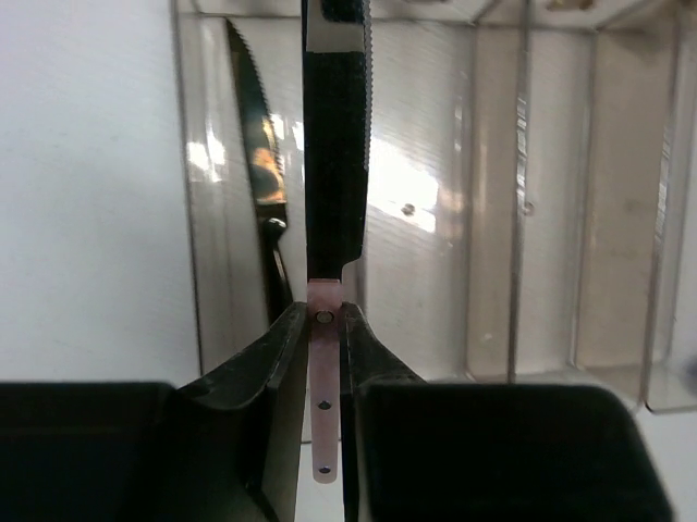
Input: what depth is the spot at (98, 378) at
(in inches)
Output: 10.0 inches
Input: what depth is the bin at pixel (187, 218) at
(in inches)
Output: 9.7 inches
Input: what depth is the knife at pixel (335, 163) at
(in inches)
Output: 4.7 inches
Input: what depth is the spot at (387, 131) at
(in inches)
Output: 10.0 inches
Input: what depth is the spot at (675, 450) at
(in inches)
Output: 12.5 inches
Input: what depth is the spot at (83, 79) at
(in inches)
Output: 9.0 inches
